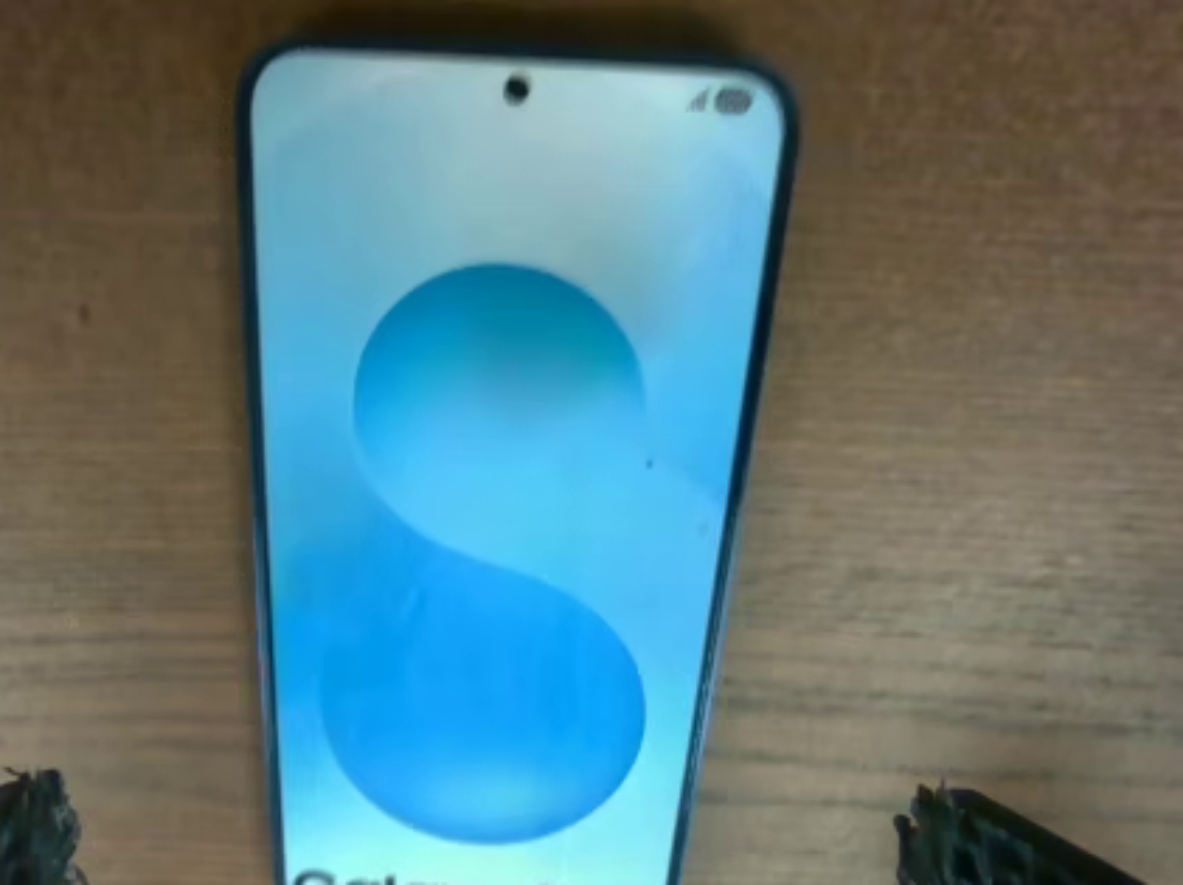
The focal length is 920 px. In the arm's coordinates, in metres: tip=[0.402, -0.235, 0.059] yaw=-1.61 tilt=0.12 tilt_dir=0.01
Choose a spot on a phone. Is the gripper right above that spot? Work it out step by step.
Phone: at (512, 206)
Going straight down, the gripper lands at: (501, 601)
Offset right in the picture ≈ 0.001 m
Offset up in the picture ≈ 0.061 m
Picture right, in the arm's axes = (cos(yaw), sin(yaw)) = (cos(-1.61), sin(-1.61)) = (-0.039, -0.999)
Picture up, in the arm's axes = (-sin(yaw), cos(yaw)) = (0.999, -0.039)
Move = offset right × picture right + offset up × picture up = 0.001 × (-0.039, -0.999) + 0.061 × (0.999, -0.039) = (0.061, -0.003) m
Target = tip + move = (0.402, -0.235) + (0.061, -0.003) = (0.463, -0.238) m
Distance to move = √(0.061² + (-0.003)²) = 0.061 m
Lined up (within 0.02 m)? 0.061 ≥ 0.02, so no
